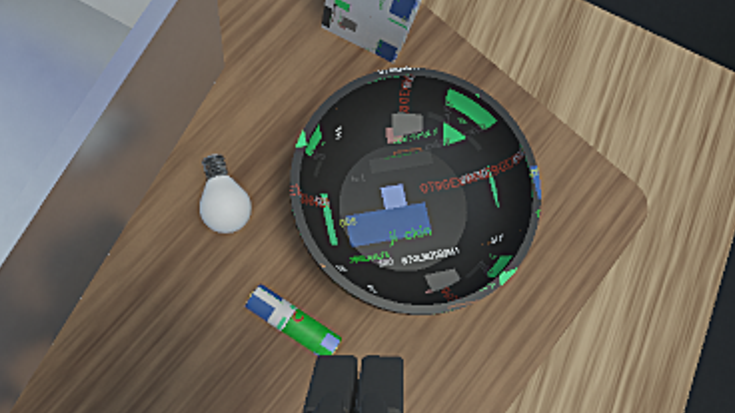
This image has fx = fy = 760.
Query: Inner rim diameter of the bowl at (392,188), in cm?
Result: 11.6
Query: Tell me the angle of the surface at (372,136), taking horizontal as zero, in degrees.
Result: 38
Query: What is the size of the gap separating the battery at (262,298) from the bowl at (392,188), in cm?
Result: 2.5
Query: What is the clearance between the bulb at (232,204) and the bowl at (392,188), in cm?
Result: 2.5
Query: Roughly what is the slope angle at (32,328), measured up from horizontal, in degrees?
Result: 90
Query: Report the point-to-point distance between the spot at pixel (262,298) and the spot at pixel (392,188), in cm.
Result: 9.1
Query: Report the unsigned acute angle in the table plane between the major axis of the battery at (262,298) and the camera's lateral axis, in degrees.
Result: 33
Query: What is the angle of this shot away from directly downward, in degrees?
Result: 16
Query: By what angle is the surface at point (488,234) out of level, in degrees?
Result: 46
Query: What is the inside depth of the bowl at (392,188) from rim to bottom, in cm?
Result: 4.1
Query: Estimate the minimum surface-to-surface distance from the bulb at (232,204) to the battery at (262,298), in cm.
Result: 3.0
